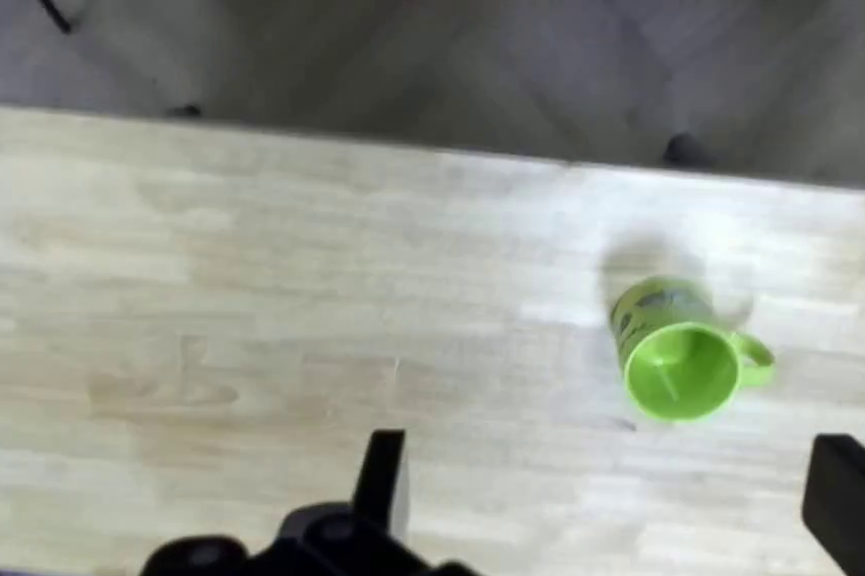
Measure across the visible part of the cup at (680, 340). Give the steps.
True size ≈ 11.8 cm
Edge pixels: (646, 279), (719, 408)
Apparent size = sqrt((719 - 646)^2 + (408 - 279)^2) = 148 px
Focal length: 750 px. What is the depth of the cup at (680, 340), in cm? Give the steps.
Distance from the camera = focal length * true size / apparent size = 750 * 11.8 / 148 = 59.8 cm
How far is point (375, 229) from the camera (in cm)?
61.1
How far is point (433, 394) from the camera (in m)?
0.683
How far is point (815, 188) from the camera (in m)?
0.573
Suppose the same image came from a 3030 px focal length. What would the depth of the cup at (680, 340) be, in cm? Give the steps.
Distance from the camera = focal length * true size / apparent size = 3030 * 11.8 / 148 = 241.6 cm
